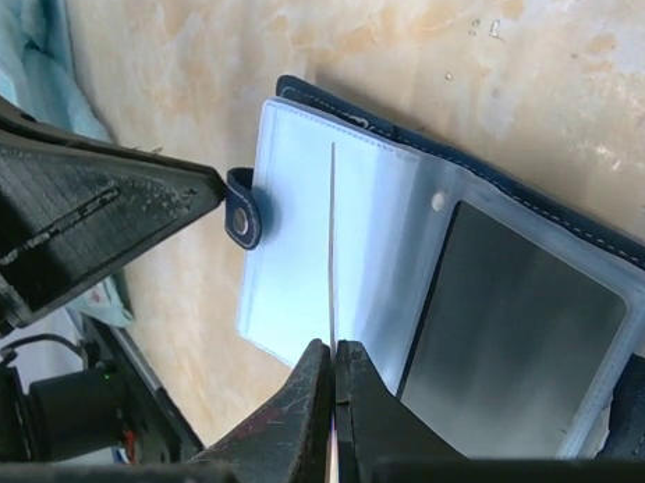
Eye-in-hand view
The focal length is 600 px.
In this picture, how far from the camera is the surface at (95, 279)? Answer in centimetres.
22.5 cm
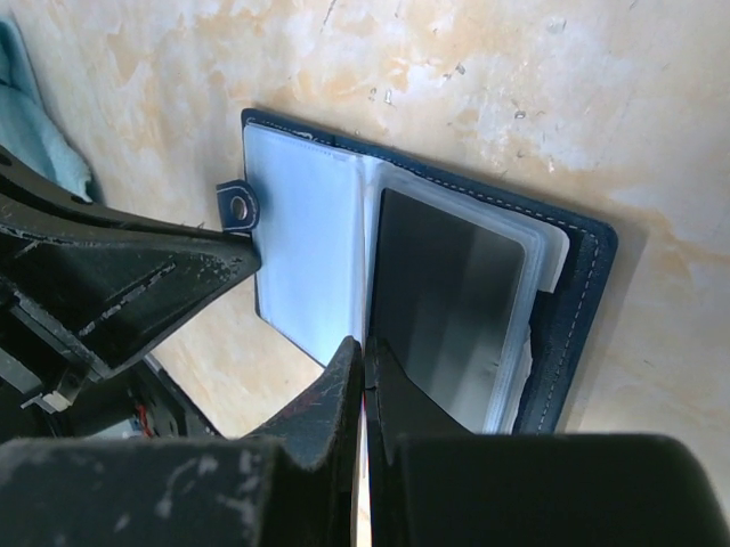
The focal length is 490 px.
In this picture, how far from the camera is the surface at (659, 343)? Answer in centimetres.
11.7 cm
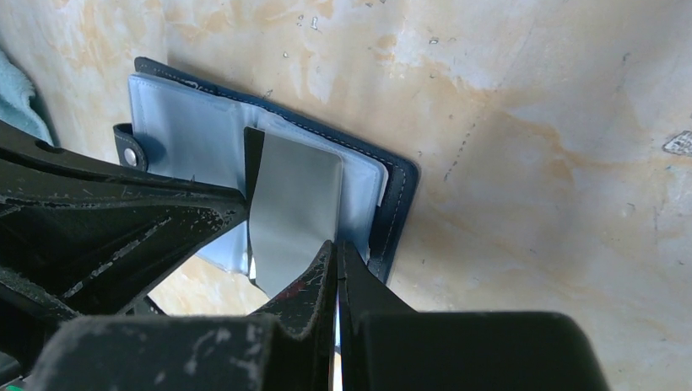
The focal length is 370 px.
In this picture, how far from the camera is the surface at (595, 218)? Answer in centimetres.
9.8 cm
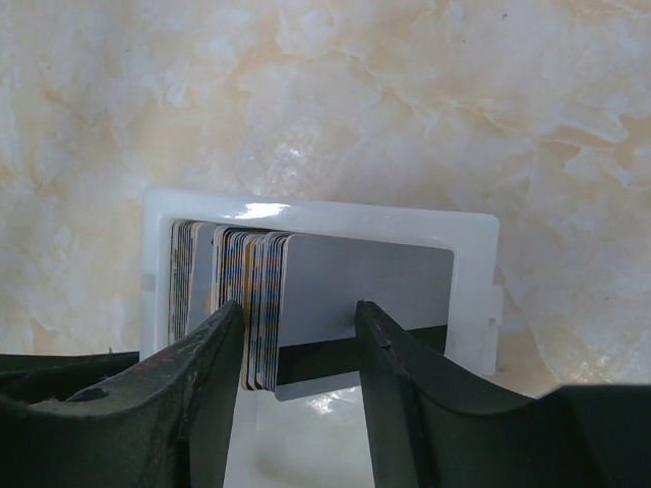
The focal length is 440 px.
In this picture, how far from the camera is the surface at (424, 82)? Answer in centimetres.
19.4 cm
